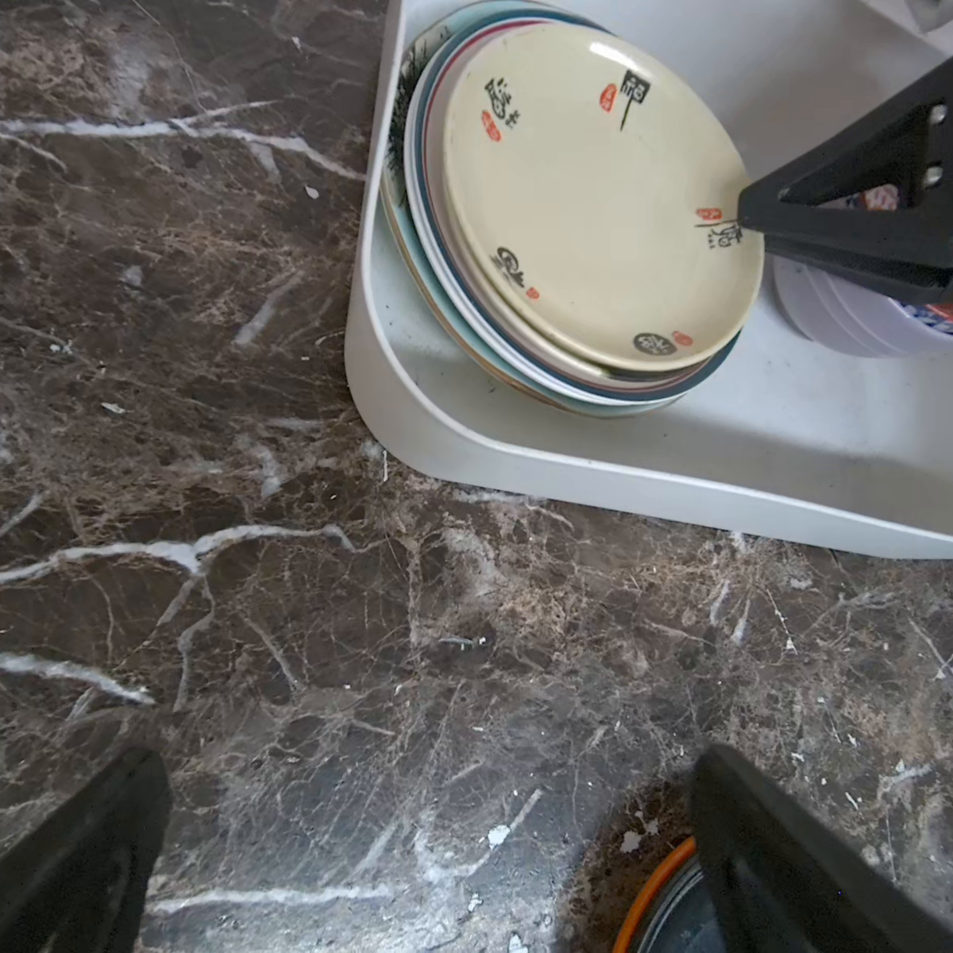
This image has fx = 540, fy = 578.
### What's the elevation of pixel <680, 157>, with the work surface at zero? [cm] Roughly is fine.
5

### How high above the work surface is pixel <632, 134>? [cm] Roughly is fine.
4

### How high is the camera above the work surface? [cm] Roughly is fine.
21

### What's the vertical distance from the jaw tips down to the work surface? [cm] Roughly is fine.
12

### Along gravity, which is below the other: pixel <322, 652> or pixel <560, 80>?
pixel <322, 652>

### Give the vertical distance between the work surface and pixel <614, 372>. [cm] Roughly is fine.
4

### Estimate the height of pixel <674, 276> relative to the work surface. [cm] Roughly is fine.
4

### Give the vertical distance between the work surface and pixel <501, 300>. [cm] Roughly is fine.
4

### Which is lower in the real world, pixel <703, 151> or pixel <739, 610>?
pixel <739, 610>

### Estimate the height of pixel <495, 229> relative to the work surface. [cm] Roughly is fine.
4

